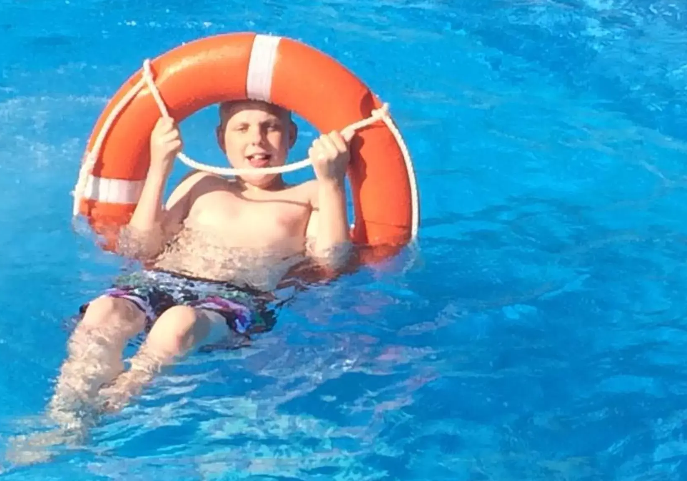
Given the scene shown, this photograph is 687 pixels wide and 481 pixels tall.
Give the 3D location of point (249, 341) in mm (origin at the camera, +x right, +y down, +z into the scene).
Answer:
(-258, 276, 4137)

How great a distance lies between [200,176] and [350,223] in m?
0.62

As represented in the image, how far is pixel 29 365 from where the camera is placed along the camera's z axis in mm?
4283

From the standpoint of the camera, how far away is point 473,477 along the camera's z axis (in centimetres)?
396

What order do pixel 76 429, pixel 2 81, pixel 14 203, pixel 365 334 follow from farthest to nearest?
pixel 2 81
pixel 14 203
pixel 365 334
pixel 76 429

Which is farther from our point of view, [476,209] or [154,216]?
[476,209]

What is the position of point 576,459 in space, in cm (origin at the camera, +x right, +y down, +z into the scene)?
(61, 58, 401)

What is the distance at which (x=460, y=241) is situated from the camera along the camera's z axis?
5.15 metres

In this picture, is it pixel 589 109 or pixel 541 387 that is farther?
pixel 589 109

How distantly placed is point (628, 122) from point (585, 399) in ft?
6.76

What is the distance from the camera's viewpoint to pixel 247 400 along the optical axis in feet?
13.5

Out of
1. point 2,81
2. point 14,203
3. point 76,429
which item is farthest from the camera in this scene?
point 2,81

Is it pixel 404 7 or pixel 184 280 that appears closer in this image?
pixel 184 280

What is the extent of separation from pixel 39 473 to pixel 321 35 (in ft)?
11.2

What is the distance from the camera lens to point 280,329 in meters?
4.38

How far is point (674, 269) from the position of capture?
16.4 ft

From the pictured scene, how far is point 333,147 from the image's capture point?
4.15 metres

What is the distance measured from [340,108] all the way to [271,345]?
0.70 m

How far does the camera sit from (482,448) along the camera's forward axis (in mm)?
4067

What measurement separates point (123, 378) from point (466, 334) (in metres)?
1.17

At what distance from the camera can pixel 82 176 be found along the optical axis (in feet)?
14.6

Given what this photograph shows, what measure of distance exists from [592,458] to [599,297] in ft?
3.01

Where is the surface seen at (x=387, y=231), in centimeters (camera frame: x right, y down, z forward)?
(13, -3, 432)
